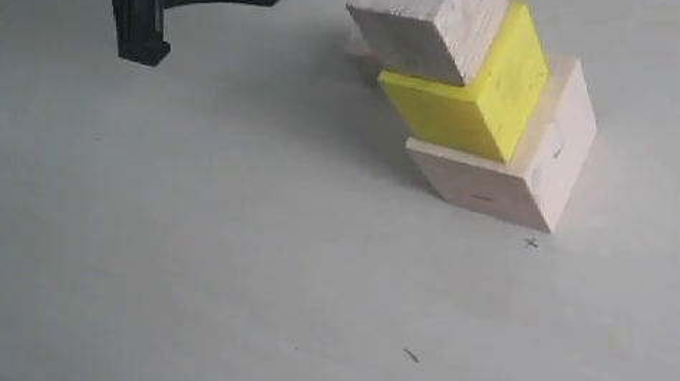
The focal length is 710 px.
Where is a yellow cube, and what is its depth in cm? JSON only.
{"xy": [478, 119], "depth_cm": 35.5}
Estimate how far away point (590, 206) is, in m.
0.45
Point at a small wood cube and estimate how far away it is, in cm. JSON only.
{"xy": [426, 5], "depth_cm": 30.4}
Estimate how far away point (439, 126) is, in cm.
38.4
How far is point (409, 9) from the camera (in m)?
0.31
